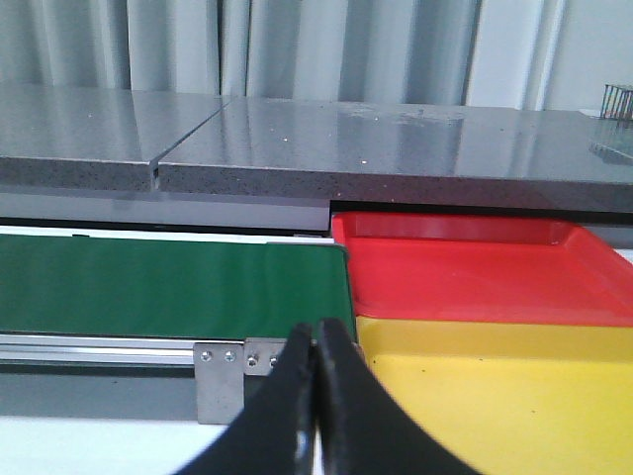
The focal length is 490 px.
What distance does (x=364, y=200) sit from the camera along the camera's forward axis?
621 mm

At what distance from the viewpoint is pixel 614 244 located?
656 mm

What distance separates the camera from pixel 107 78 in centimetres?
122.1

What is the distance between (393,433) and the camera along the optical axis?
0.07 m

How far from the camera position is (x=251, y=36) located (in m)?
1.17

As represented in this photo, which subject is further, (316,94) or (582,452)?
(316,94)

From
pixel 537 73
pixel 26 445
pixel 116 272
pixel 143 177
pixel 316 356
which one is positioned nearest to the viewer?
pixel 316 356

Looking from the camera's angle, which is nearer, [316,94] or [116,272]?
[116,272]

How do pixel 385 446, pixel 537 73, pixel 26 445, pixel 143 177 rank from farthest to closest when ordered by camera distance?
pixel 537 73 > pixel 143 177 > pixel 26 445 > pixel 385 446

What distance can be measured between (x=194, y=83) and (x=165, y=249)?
872mm

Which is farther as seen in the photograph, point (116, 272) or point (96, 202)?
point (96, 202)

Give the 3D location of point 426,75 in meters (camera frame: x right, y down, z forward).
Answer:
(0.279, -0.370, 1.205)

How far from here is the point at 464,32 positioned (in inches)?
44.94

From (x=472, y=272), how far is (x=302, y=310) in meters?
0.28

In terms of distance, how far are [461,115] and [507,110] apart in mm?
165

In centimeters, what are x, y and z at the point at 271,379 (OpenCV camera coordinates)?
(-0.7, 2.7, 8.6)

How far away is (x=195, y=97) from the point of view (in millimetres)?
1139

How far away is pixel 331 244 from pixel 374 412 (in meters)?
0.39

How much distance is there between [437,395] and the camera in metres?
0.38

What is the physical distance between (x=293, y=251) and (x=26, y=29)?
118.3 centimetres

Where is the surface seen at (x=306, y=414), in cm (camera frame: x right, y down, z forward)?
(-0.1, 2.9, 7.7)

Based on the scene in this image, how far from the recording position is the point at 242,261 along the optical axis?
42.9 centimetres

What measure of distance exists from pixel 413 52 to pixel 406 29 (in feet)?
0.19
